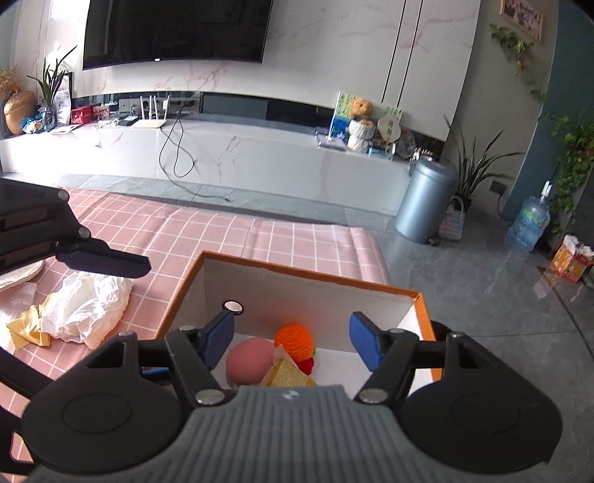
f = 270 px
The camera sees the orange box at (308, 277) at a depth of 25 centimeters.
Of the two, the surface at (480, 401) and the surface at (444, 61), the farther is the surface at (444, 61).
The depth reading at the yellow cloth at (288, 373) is 21 centimeters.
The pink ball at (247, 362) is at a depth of 24 centimeters.
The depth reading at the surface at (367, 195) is 151 centimeters.
